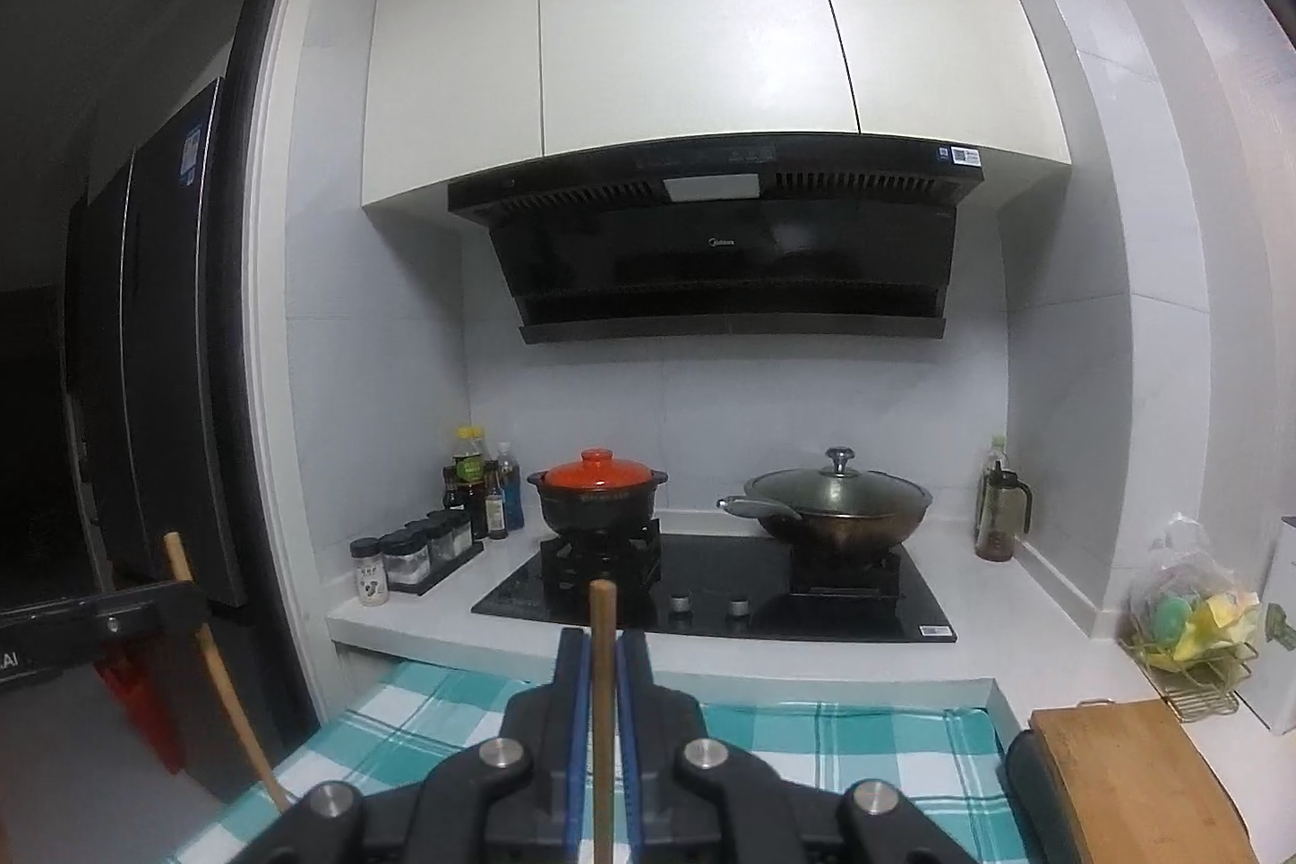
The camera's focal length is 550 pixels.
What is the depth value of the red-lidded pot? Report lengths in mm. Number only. 909
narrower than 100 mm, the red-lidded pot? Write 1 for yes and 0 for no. 0
